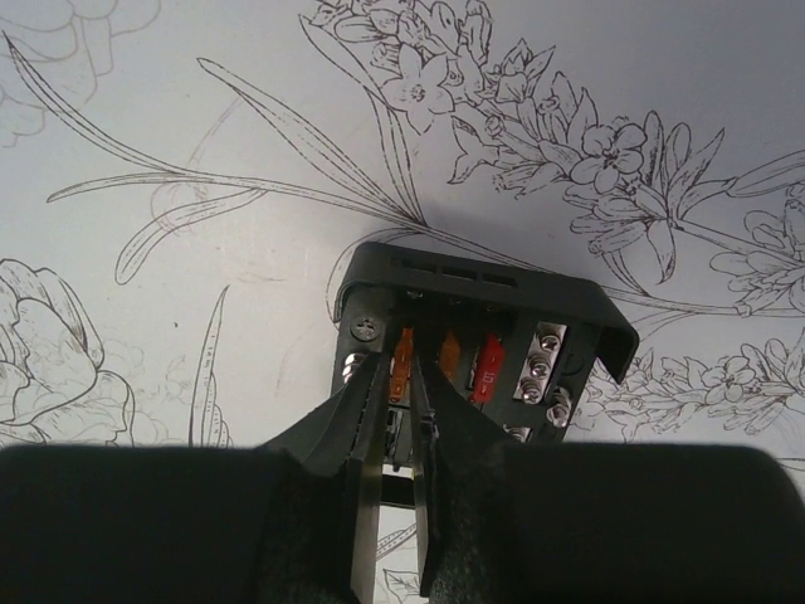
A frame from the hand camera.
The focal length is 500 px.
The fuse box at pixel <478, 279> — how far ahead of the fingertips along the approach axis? 2.1 cm
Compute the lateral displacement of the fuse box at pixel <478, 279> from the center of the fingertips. right: 2.7 cm
